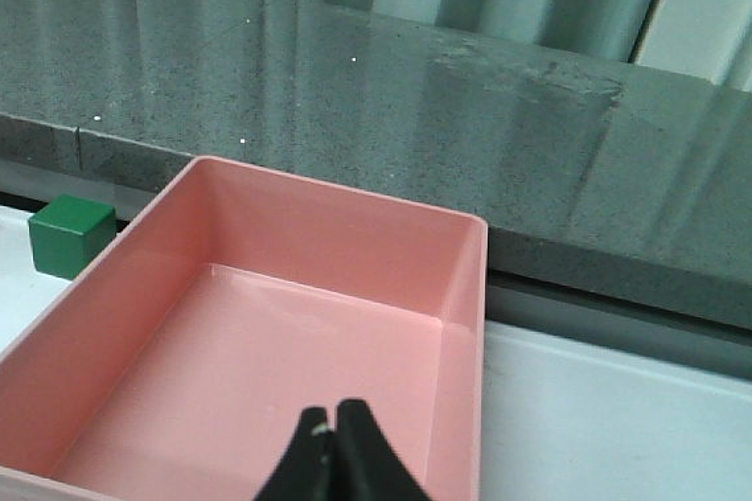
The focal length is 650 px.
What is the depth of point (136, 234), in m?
0.437
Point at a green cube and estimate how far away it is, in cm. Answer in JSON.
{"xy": [74, 228], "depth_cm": 51.7}
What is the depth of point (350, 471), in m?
0.090
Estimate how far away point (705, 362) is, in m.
0.542
